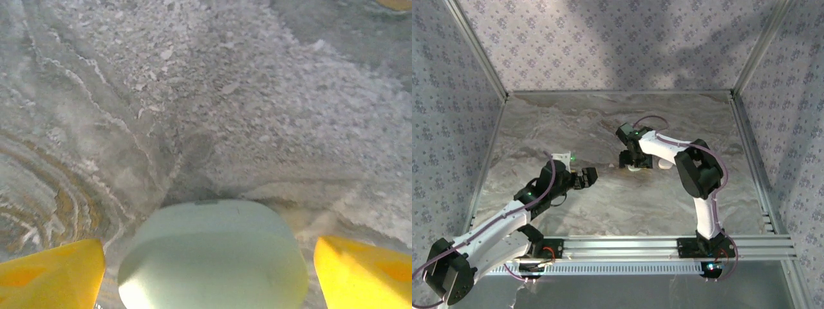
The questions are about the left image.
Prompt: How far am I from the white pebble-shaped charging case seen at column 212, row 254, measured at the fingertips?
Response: 0.024 m

